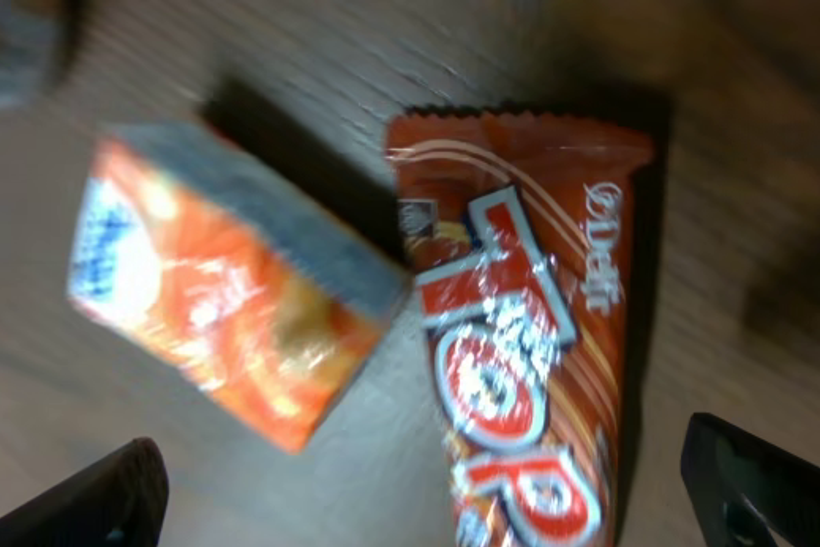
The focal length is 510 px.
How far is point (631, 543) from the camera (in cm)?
14.4
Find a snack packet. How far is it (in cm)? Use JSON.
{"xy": [223, 271], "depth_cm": 11.0}
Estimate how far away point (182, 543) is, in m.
0.215
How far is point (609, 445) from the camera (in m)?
0.110
